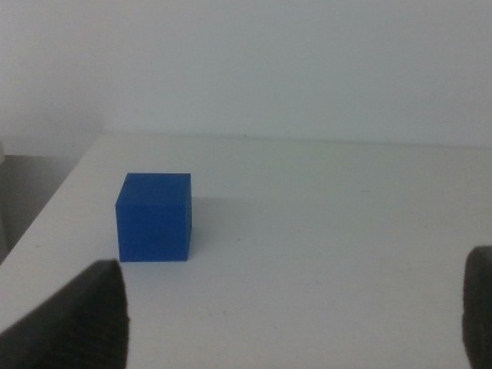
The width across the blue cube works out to 5.5 centimeters.
